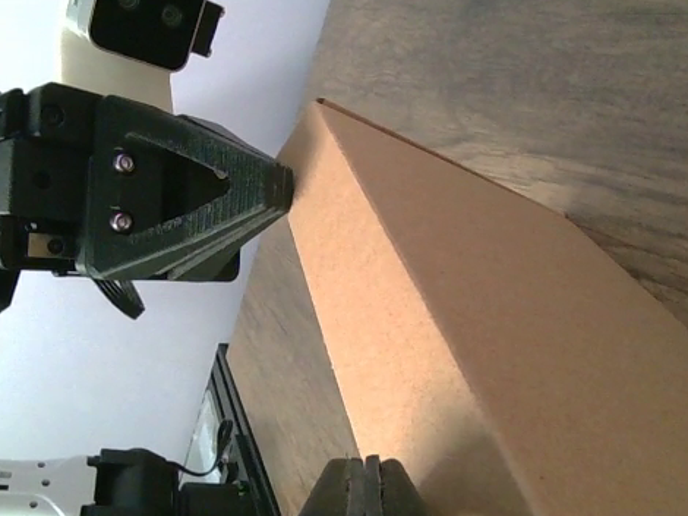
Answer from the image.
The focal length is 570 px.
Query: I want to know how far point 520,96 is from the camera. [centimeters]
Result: About 30.9cm.
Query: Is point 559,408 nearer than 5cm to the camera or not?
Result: No.
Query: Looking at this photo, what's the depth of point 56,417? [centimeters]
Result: About 76.3cm.
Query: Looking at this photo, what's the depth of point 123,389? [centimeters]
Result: About 78.4cm.
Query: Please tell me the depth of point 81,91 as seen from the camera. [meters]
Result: About 0.210m.
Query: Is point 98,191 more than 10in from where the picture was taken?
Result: No.
